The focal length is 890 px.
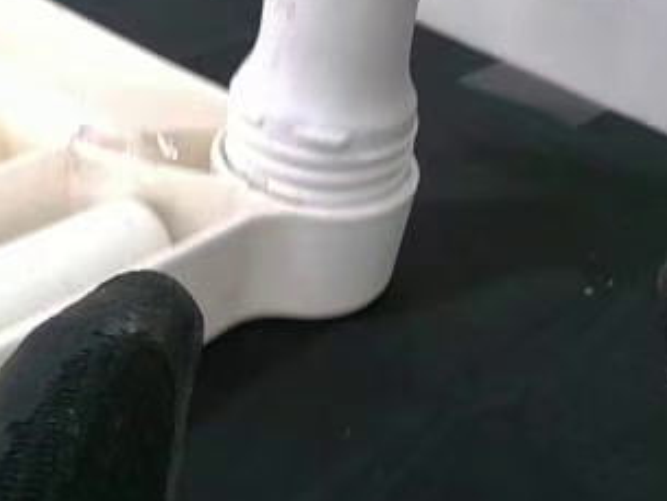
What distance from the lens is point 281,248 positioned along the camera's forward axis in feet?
0.772

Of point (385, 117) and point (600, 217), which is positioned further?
point (600, 217)

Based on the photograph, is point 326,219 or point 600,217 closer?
point 326,219

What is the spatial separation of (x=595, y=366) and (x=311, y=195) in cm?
9.9

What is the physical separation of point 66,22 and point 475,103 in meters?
0.171

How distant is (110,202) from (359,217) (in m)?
0.066

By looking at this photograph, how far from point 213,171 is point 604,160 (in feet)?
0.595

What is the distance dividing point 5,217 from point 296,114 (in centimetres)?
7.9

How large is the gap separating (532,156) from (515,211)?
0.043 metres

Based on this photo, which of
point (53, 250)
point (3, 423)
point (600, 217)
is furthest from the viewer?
point (600, 217)

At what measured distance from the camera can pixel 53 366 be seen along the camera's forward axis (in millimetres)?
78

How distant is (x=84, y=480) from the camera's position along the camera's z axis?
0.070 metres

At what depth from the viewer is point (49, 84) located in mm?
330

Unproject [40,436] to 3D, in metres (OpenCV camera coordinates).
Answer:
(-0.022, 0.014, 0.070)

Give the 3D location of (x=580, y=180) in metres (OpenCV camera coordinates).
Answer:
(0.096, -0.027, 0.341)

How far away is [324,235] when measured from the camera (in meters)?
0.235

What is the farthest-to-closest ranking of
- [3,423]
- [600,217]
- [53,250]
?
[600,217]
[53,250]
[3,423]

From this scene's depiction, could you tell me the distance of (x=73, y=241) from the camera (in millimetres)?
221

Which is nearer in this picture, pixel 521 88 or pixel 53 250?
pixel 53 250

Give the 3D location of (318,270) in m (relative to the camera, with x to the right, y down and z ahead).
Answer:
(-0.004, 0.005, 0.243)

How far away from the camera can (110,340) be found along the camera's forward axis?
0.084 metres

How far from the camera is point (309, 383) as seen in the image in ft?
0.796

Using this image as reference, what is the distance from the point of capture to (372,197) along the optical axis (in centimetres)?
23.5
